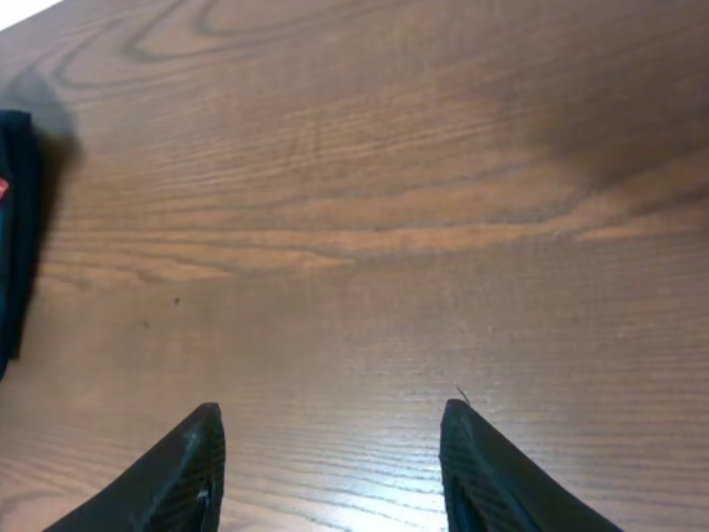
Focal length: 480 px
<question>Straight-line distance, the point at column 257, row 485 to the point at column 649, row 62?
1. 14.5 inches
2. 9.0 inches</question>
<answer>1.</answer>
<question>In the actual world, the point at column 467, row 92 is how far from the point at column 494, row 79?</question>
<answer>0.7 inches</answer>
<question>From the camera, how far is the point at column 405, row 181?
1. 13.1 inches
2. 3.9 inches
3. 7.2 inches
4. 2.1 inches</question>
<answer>1.</answer>
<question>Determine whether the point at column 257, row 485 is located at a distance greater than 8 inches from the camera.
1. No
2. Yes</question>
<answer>2.</answer>
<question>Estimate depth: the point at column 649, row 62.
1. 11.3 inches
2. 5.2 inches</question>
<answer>1.</answer>
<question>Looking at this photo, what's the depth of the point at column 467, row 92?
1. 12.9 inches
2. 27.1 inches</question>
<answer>1.</answer>
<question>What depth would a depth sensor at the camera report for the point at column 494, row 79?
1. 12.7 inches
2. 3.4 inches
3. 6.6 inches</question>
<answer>1.</answer>
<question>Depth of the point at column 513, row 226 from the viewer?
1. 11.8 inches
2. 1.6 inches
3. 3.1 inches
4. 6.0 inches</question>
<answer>1.</answer>
